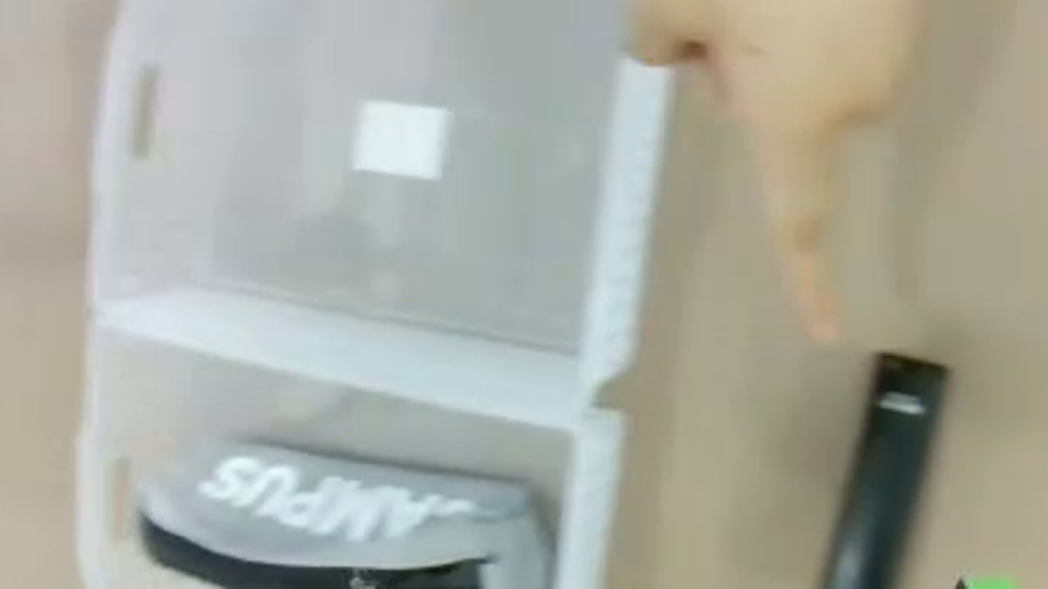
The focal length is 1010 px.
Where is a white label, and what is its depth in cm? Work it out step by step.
Position in the image: (401, 137)
Endpoints: (396, 173), (404, 104)
Apparent span = √((404 − 396)² + (173 − 104)²) = 69 px
Real span ≈ 3.5 cm
Distance from the camera = focal length × real span ÷ apparent span = 1010 × 3.5 ÷ 69 = 51.2 cm
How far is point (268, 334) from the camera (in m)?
0.459
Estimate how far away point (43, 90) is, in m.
0.578
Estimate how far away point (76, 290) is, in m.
0.576
